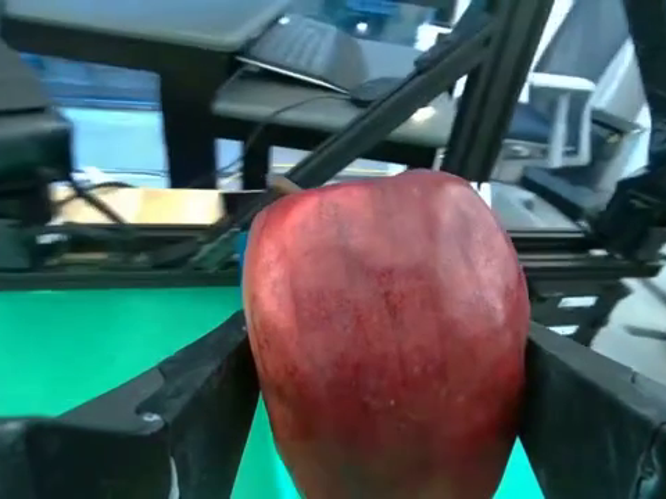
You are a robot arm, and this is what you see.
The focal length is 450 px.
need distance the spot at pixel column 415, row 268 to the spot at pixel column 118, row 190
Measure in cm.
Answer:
49.2 centimetres
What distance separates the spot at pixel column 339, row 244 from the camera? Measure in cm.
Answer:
7.8 centimetres
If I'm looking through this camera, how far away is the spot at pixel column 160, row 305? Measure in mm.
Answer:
369 millimetres
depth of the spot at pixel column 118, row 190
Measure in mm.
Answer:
496 millimetres
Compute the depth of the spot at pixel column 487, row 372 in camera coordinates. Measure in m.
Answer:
0.078 metres
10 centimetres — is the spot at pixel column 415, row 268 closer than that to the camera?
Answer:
yes
